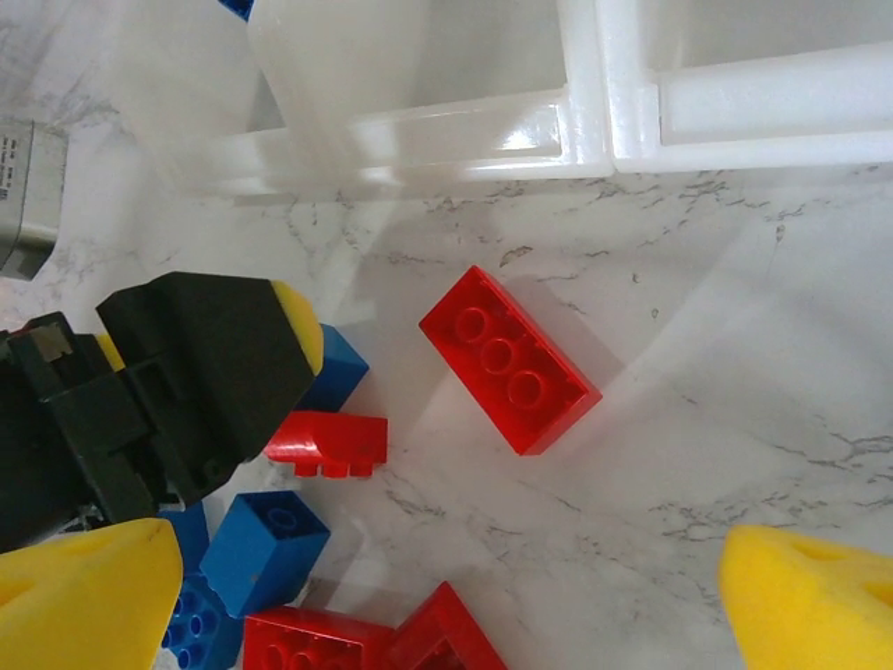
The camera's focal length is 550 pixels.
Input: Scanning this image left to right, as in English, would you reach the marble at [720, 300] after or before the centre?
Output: after
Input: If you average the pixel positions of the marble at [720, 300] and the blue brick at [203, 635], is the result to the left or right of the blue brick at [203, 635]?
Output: right
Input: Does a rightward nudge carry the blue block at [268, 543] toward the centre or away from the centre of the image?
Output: toward the centre
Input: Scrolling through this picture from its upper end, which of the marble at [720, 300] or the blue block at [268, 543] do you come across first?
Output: the marble
